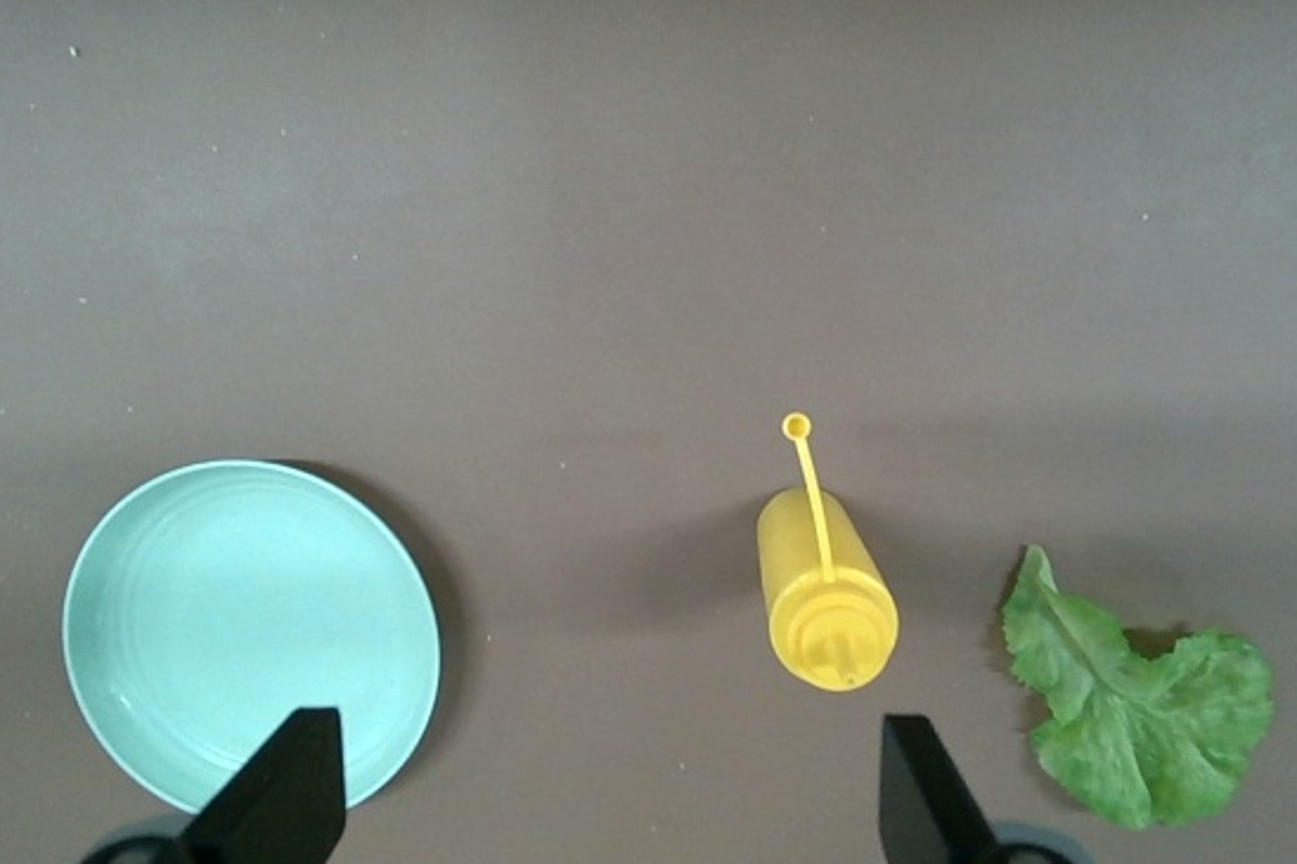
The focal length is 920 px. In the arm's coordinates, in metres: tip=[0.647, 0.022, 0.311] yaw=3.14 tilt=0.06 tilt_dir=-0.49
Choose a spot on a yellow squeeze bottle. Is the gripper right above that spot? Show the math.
Yellow squeeze bottle: pixel (834, 623)
Going straight down, the gripper lands at: (683, 462)
Error right in the picture ≈ 0.059 m
Error up in the picture ≈ -0.035 m
Picture right, in the arm's axes = (cos(yaw), sin(yaw)) = (cos(3.14), sin(3.14)) = (-1.000, 0.002)
Picture up, in the arm's axes = (-sin(yaw), cos(yaw)) = (-0.002, -1.000)
Move = error right * picture right + error up * picture up = 0.059 * (-1.000, 0.002) + (-0.035) * (-0.002, -1.000) = (-0.059, 0.035) m
Target = tip + move = (0.647, 0.022) + (-0.059, 0.035) = (0.588, 0.057) m
Length of the move = sqrt((-0.059)^2 + 0.035^2) = 0.069 m
Lined up (within 0.02 m)? 0.069 >= 0.02, so no
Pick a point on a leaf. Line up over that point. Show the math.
Leaf: pixel (1151, 739)
Going straight down, the gripper lands at: (683, 462)
Error right in the picture ≈ 0.241 m
Error up in the picture ≈ -0.148 m
Picture right, in the arm's axes = (cos(yaw), sin(yaw)) = (cos(3.14), sin(3.14)) = (-1.000, 0.002)
Picture up, in the arm's axes = (-sin(yaw), cos(yaw)) = (-0.002, -1.000)
Move = error right * picture right + error up * picture up = 0.241 * (-1.000, 0.002) + (-0.148) * (-0.002, -1.000) = (-0.241, 0.148) m
Target = tip + move = (0.647, 0.022) + (-0.241, 0.148) = (0.406, 0.170) m
Length of the move = sqrt((-0.241)^2 + 0.148^2) = 0.283 m
Lined up before moving (within 0.02 m)? 0.283 >= 0.02, so no
